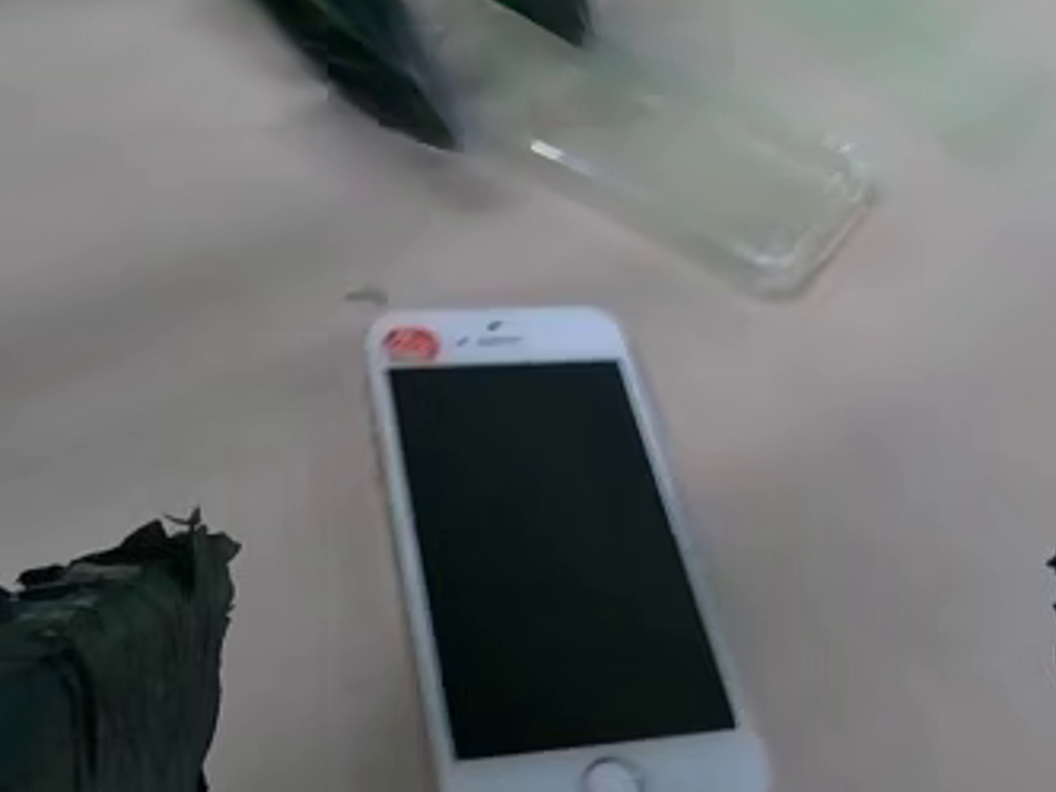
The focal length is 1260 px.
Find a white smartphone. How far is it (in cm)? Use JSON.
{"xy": [577, 682], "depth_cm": 21.1}
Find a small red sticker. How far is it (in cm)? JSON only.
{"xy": [408, 341], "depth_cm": 25.8}
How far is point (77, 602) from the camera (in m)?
0.079
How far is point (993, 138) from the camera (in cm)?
34.3
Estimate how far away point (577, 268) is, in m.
0.276
